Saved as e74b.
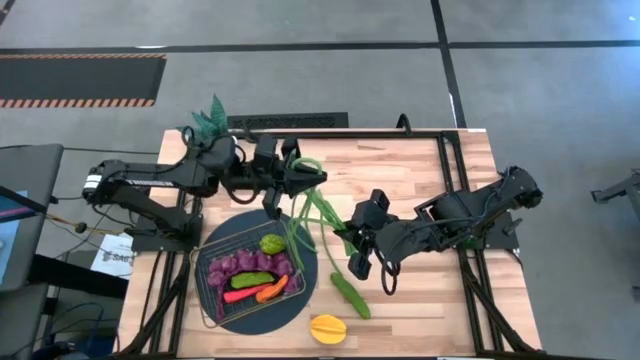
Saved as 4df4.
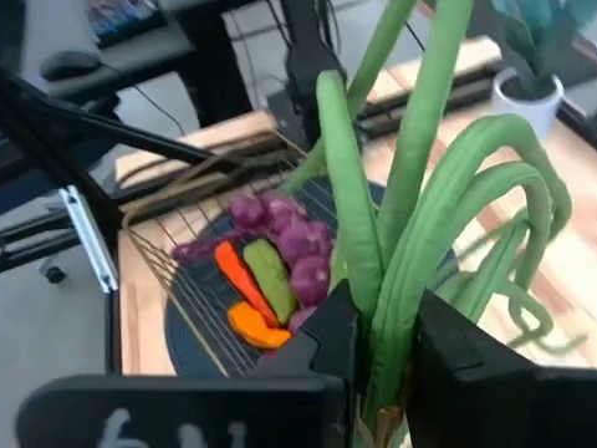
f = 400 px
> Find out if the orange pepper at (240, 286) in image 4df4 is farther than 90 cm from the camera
no
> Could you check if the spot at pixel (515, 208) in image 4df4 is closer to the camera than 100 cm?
yes
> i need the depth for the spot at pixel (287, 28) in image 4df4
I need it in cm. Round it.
52 cm
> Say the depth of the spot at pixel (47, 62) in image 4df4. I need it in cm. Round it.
84 cm
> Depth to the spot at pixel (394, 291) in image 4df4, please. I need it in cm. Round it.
8 cm
